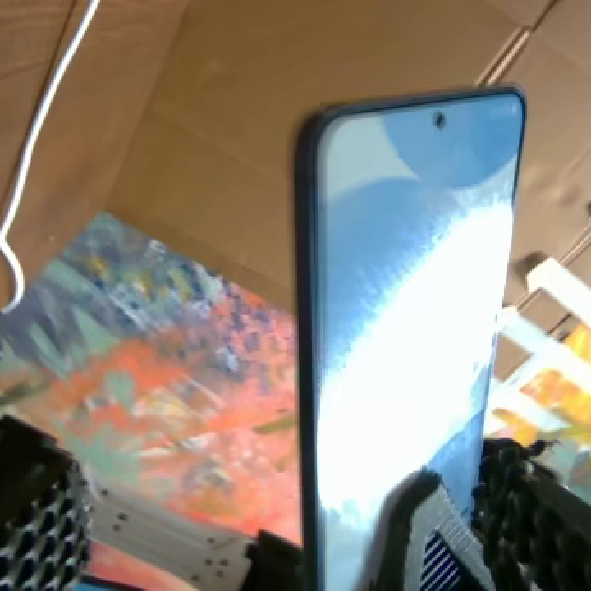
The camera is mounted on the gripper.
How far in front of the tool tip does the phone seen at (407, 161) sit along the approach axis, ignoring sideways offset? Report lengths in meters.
0.046 m
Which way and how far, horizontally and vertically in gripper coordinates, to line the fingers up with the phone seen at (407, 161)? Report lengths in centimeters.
Right 3.1 cm, up 4.8 cm
